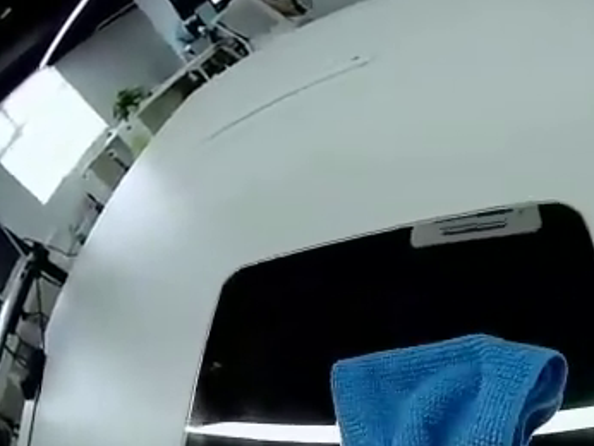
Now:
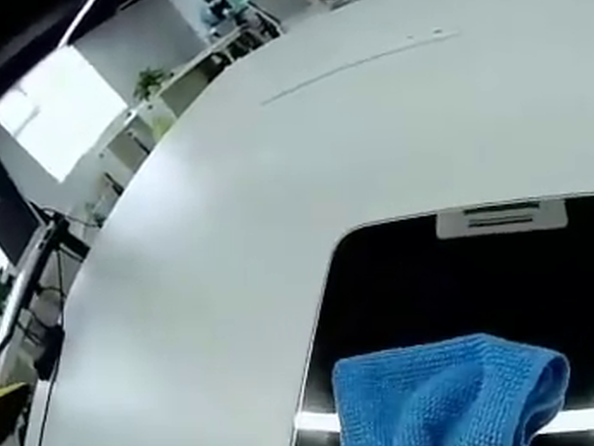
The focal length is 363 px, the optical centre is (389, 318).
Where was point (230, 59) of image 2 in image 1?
[205, 76]
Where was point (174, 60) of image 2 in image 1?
[151, 80]
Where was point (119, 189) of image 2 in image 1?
[100, 208]
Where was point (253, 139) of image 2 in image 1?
[190, 178]
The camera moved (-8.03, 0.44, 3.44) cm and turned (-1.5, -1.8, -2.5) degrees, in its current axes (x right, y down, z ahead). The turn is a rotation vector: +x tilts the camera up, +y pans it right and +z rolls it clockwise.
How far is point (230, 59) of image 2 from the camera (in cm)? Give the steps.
Match in image 1: (205, 76)
Lens distortion: too large to triangulate
Estimated depth ≈ 298.4 cm
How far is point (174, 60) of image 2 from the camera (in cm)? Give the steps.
Match in image 1: (151, 80)
Lens distortion: too large to triangulate
Estimated depth ≈ 341.6 cm
